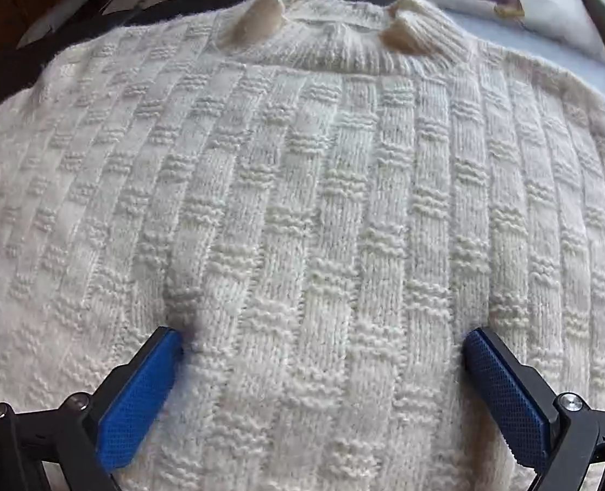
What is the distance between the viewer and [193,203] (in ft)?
0.44

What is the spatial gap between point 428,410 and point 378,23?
0.22 metres

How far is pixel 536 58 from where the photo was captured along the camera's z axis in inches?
6.43

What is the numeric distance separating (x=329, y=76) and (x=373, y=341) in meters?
0.13

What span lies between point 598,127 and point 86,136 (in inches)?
12.63

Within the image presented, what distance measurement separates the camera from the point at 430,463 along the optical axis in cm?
9.2

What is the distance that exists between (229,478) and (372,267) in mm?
94

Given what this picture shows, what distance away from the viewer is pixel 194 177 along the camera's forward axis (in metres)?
0.14

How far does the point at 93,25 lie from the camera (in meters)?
0.30

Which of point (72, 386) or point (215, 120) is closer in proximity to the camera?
point (72, 386)

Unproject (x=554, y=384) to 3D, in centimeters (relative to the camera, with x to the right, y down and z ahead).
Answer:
(9.8, 5.7, 9.6)

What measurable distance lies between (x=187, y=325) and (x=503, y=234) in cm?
13.1

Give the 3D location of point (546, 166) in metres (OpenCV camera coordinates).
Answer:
(0.125, -0.040, 0.136)

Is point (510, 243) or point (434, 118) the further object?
point (434, 118)

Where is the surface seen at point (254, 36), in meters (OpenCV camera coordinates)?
(-0.031, -0.130, 0.178)

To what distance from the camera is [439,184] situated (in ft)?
0.44

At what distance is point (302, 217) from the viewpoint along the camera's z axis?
0.431 ft

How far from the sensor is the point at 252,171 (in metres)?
0.14

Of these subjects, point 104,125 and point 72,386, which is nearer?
point 72,386

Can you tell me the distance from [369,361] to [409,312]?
2.3cm

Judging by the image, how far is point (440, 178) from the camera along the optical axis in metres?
0.14
